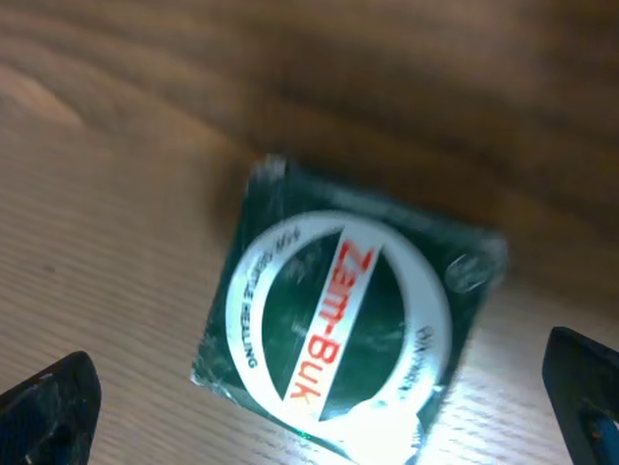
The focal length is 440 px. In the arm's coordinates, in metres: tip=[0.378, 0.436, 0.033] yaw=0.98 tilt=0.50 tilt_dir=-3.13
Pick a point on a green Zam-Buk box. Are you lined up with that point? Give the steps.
Green Zam-Buk box: at (345, 311)
Spot straight below the gripper: (323, 362)
Offset right in the picture ≈ 0.006 m
Offset up in the picture ≈ 0.013 m
Picture right, in the arm's axes = (cos(yaw), sin(yaw)) = (cos(0.98), sin(0.98)) = (0.557, 0.830)
Picture up, in the arm's axes = (-sin(yaw), cos(yaw)) = (-0.830, 0.557)
Move = offset right × picture right + offset up × picture up = 0.006 × (0.557, 0.830) + 0.013 × (-0.830, 0.557) = (-0.007, 0.012) m
New position = tip + move = (0.378, 0.436) + (-0.007, 0.012) = (0.371, 0.448) m
Length of the move = √((-0.007)² + 0.012²) = 0.014 m
Lined up (within 0.02 m)? 0.014 < 0.02, so yes
